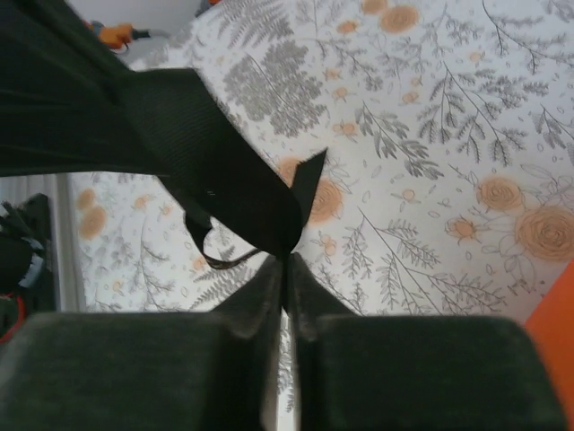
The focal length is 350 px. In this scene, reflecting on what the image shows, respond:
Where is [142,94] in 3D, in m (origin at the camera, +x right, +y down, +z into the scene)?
(-0.043, -0.035, 0.103)

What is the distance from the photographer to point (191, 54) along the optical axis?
47.4 centimetres

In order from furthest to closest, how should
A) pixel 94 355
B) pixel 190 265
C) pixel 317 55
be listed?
1. pixel 317 55
2. pixel 190 265
3. pixel 94 355

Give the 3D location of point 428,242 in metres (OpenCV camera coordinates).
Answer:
(0.105, 0.022, 0.265)

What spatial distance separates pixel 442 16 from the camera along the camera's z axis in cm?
35.0

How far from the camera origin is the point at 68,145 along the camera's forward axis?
113mm

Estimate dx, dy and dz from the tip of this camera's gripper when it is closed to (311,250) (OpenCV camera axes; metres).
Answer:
(0.021, 0.012, 0.146)

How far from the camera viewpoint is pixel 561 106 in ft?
0.894

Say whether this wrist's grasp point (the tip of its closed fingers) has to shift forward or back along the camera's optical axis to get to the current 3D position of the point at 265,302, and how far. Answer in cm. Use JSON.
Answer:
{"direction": "back", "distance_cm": 5.9}

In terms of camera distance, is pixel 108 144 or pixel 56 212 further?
pixel 56 212

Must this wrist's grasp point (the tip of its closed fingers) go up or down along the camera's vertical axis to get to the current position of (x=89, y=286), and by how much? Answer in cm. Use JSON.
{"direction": "down", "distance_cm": 5.7}

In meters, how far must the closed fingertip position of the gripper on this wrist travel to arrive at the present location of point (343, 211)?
0.160

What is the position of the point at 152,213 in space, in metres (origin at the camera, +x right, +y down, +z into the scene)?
(-0.146, -0.001, 0.377)

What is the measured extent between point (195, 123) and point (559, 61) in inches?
12.89

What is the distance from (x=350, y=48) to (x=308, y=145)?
124 mm

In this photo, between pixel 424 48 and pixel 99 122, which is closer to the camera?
pixel 99 122

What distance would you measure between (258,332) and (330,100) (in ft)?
1.064

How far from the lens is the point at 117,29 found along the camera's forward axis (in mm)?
537

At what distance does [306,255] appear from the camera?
11.63 inches

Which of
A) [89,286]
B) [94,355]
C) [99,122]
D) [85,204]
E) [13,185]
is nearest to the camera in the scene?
[94,355]

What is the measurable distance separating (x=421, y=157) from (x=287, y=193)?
8.18 inches

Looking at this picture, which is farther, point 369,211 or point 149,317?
point 369,211

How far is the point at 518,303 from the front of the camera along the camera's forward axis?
0.229 metres

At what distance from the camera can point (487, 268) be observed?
0.800ft

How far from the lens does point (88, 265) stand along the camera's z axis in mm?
379

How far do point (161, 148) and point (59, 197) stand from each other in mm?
427

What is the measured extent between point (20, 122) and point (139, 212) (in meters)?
0.291
